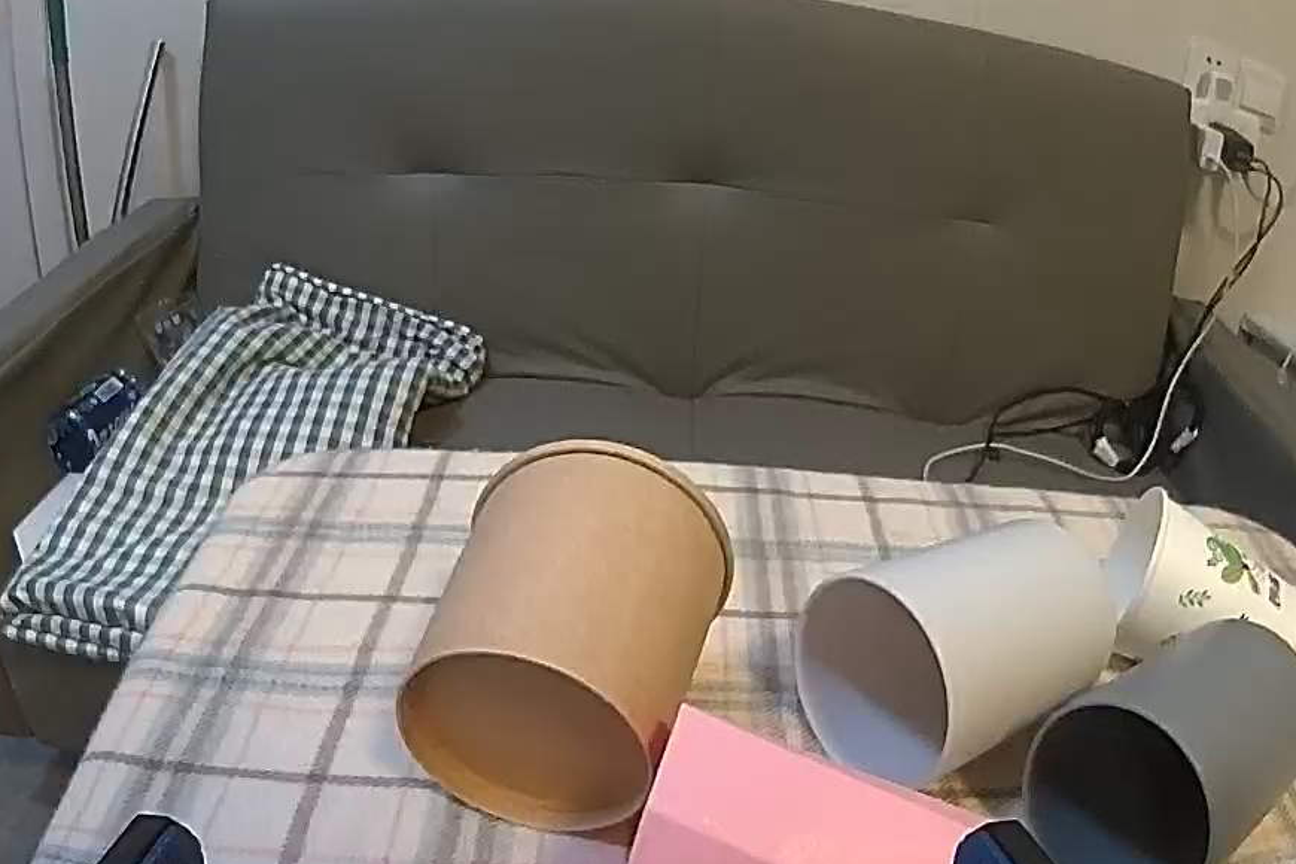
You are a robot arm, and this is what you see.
If this photo were printed on thin paper and viewed from the front, which side would the grey cup at 1158,767 be on, left or right?

right

Which way would you flick the grey cup at 1158,767, right or left from the camera's view, to shrink its gap to the brown paper cup at 553,666?

left

For a person standing opposite the camera and facing it, which side of the white cup at 983,605 is the brown paper cup at 553,666 on from their point of view, right or left?

right

If the screen darkens row by row starting at the bottom, which of the grey cup at 1158,767 or the white cup at 983,605 goes dark first?

the grey cup

Scanning upward from the bottom edge of the image, which of the white cup at 983,605 or the grey cup at 1158,767 do you hit last?

the white cup

